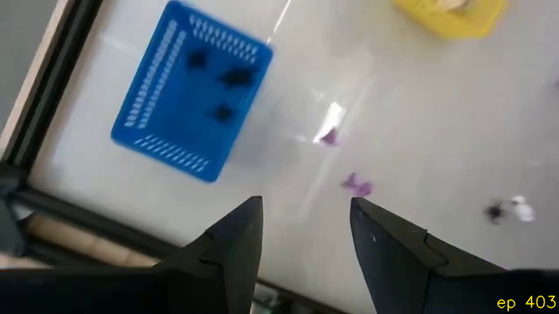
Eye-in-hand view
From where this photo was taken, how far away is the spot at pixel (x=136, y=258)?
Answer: About 34.1 cm
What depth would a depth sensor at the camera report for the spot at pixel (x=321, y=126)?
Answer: About 35.1 cm
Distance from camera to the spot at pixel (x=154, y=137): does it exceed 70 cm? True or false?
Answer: False
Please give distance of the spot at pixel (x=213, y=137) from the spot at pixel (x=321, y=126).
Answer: About 13.2 cm
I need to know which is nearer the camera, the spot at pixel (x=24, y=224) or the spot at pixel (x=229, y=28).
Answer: The spot at pixel (x=229, y=28)
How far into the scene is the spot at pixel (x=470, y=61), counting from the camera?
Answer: About 35.9 cm
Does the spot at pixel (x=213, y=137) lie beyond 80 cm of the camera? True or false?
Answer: False
